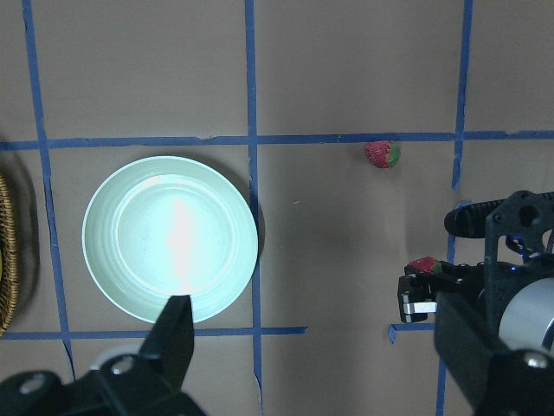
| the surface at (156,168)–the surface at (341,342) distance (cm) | 31.0 |
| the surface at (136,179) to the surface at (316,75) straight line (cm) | 23.3 |
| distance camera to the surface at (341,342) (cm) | 51.3 |
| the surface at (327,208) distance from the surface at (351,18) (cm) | 21.0 |
